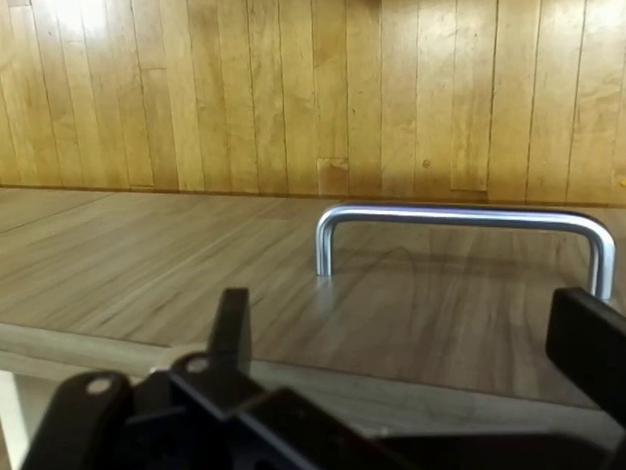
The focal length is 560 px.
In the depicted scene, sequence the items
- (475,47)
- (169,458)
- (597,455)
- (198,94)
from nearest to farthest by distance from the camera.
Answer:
(597,455), (169,458), (475,47), (198,94)

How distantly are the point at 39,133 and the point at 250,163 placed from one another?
0.487 m

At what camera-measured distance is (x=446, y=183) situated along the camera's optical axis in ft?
2.958

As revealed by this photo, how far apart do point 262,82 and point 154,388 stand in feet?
2.977

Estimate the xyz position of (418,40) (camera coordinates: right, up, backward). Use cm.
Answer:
(16.3, 30.1, -88.2)

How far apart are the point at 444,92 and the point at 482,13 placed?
0.401 ft

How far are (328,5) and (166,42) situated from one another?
0.310 m

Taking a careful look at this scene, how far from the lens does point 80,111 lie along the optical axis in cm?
110.8

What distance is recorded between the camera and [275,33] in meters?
0.950

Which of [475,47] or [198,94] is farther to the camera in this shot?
[198,94]

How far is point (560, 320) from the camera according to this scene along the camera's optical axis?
157 mm

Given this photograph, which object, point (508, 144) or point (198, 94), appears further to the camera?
point (198, 94)

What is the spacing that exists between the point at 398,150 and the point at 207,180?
0.359 metres

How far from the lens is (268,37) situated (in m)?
0.955

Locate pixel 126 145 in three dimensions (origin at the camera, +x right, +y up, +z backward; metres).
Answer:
(-0.364, 0.174, -1.084)

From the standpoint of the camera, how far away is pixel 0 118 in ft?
3.871

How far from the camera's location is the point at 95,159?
43.90 inches

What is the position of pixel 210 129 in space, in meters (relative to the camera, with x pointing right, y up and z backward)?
(-0.187, 0.192, -1.019)

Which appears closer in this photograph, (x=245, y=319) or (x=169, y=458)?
(x=169, y=458)

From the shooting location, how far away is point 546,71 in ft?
2.737

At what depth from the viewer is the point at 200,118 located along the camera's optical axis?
1021 millimetres

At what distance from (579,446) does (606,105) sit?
84.1cm

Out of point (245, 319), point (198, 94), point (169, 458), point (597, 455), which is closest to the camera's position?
point (597, 455)
